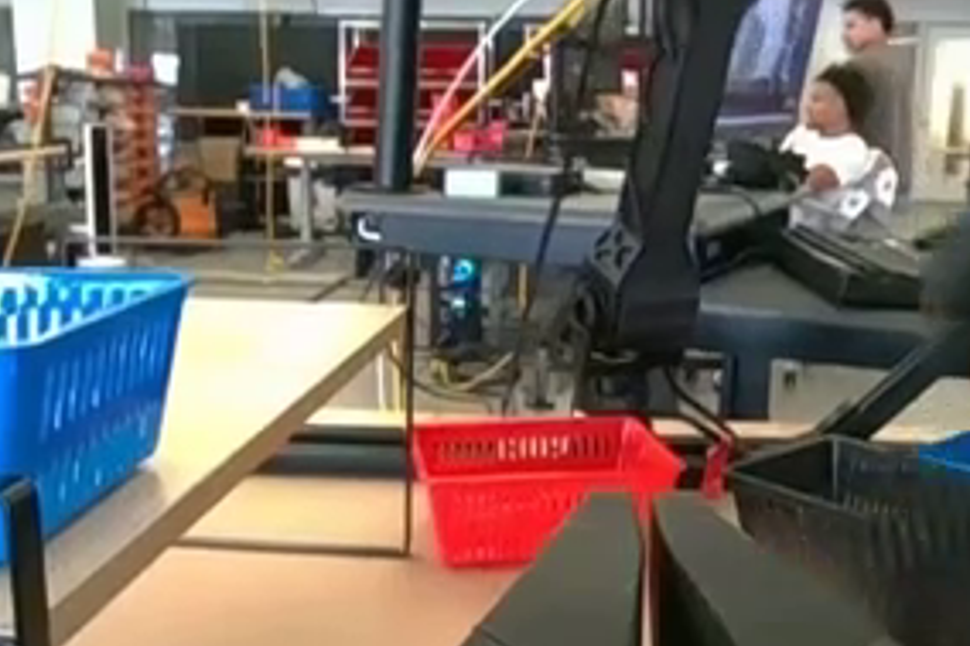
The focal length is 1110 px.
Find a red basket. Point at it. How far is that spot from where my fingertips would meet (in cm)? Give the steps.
Where the fingertips would meet: pixel (648, 537), depth ≈ 11.0 cm
Red basket: pixel (510, 473), depth ≈ 68.3 cm
Ahead = object depth − fingertip depth = 68.3 − 11.0 = 57.3 cm
Right of the fingertips ≈ -3.2 cm
Down from the fingertips ≈ 6.0 cm
Total distance = √(ahead² + right² + down²) = √(57.3² + (-3.2)² + 6.0²) = 57.7 cm
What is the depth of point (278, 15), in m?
4.079
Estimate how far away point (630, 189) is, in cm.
72.0
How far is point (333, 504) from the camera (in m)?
0.738
